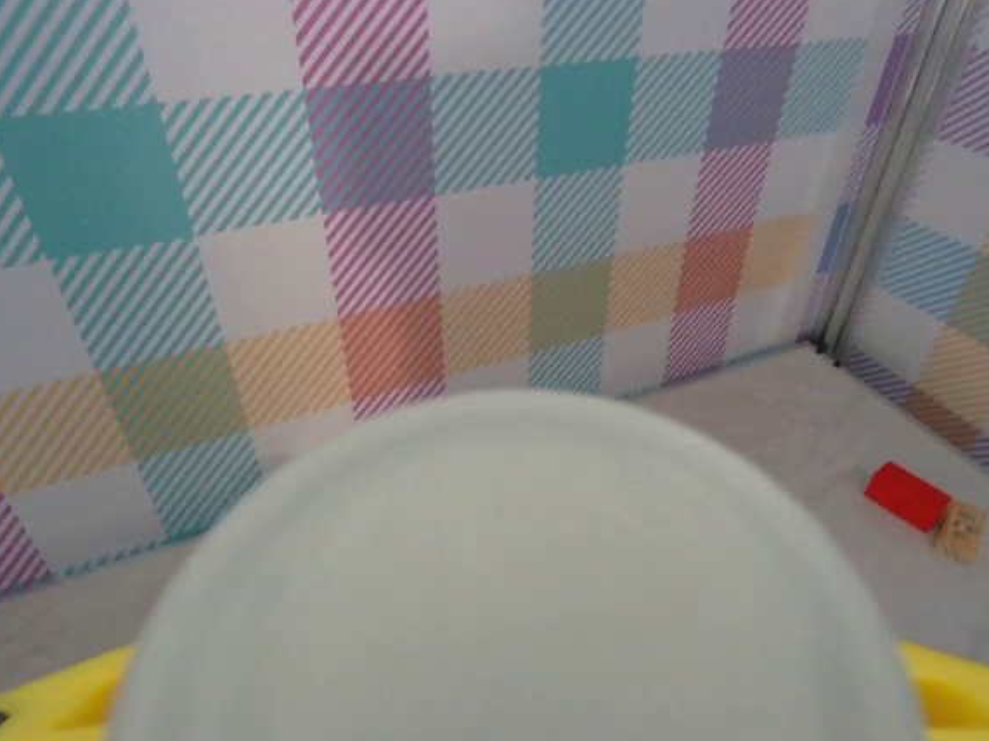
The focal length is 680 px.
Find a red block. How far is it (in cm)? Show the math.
Position in the image: (896, 489)
Edges: (895, 515), (917, 478)
Size in the image = sqrt((917 - 895)^2 + (515 - 478)^2) = 43 px
Physical size: about 3.9 cm
Distance from the camera = focal length * physical size / size in the image = 680 * 3.9 / 43 = 61.7 cm
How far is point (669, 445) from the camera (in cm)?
7.7
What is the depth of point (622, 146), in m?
0.58
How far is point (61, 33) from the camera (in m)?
0.37
